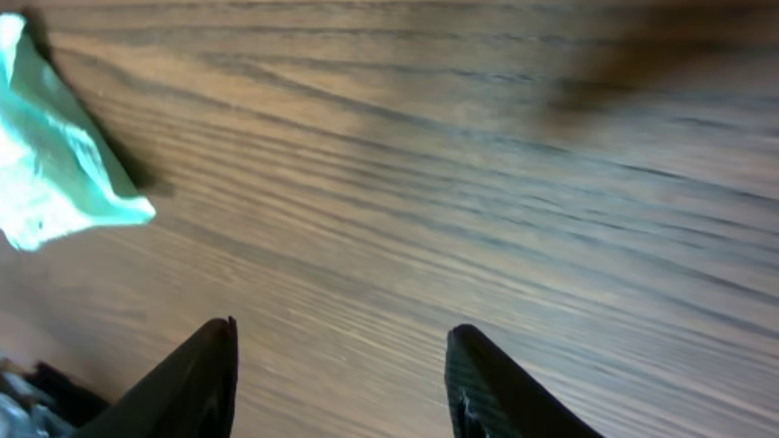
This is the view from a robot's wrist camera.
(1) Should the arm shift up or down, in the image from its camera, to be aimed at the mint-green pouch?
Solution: Needs to go up.
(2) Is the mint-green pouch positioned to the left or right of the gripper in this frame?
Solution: Should be left.
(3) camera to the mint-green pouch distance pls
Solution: 6.5 inches or so.
